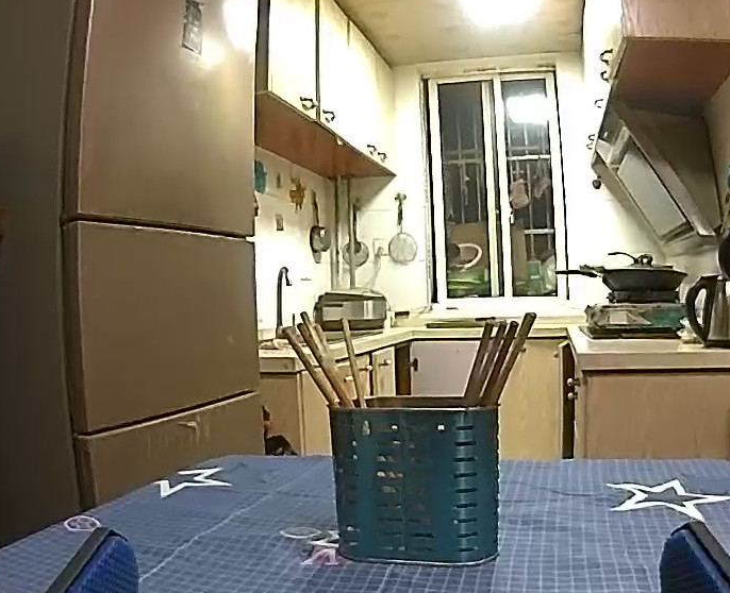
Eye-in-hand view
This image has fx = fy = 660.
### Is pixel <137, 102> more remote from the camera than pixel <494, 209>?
No.

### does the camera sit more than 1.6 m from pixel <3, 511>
No.

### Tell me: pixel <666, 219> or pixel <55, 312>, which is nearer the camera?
Pixel <55, 312>.

